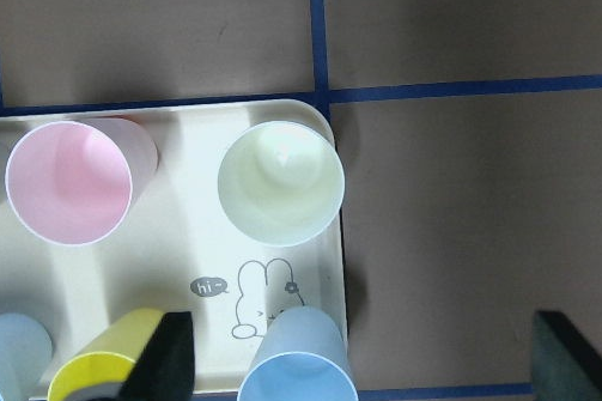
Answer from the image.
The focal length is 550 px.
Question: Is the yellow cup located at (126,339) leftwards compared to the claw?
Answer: yes

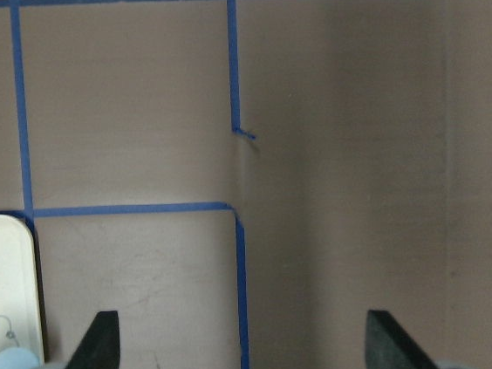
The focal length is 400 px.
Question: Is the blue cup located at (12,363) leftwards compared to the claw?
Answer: yes

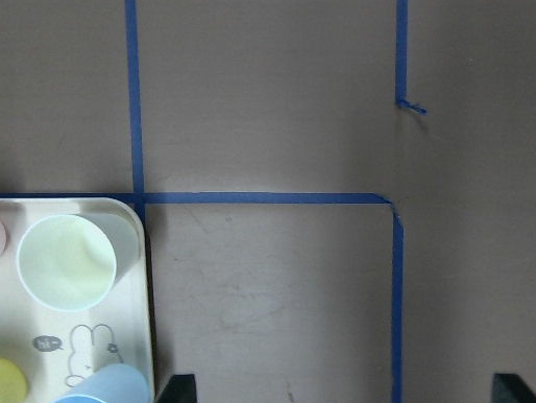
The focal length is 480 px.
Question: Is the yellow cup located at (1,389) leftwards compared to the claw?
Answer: yes

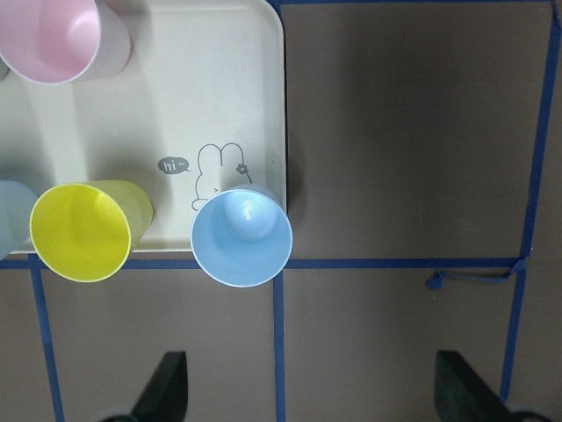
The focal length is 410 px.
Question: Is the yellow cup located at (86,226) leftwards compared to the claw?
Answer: yes

